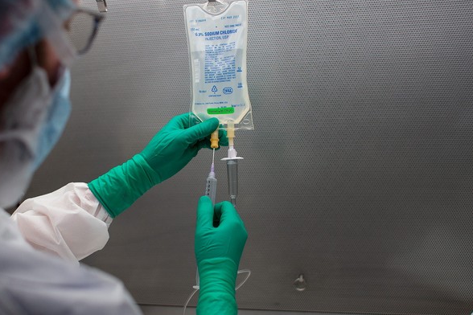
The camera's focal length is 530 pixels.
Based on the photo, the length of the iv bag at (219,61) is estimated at 18.3 cm.
